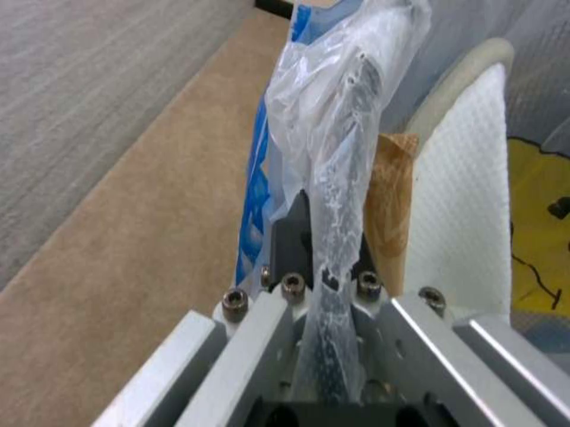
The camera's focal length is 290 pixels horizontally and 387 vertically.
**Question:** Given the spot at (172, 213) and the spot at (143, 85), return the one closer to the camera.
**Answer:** the spot at (172, 213)

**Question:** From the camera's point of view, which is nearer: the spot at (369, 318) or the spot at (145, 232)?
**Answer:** the spot at (369, 318)

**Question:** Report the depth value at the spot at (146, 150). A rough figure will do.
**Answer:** approx. 61 cm

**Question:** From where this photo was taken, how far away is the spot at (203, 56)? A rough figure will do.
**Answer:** approx. 86 cm

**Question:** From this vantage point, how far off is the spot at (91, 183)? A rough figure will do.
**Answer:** approx. 54 cm

